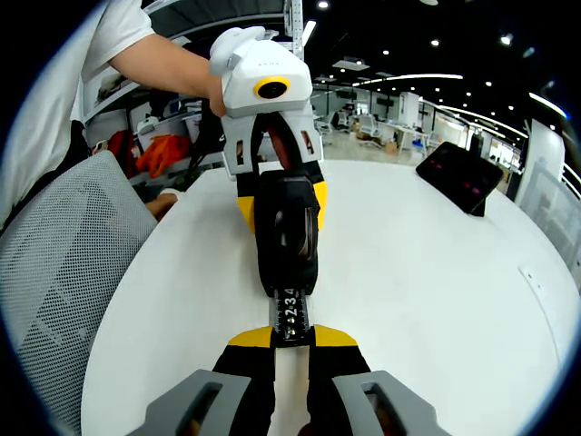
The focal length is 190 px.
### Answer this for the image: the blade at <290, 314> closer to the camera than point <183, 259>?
yes

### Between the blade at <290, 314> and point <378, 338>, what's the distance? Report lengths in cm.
I'd say 6.9 cm.

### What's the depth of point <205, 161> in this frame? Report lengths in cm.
The depth is 91.9 cm.

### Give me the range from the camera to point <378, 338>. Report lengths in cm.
It's about 11.7 cm away.

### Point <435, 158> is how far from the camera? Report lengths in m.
Close to 0.379 m.

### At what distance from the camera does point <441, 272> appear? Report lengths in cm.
I'd estimate 16.0 cm.

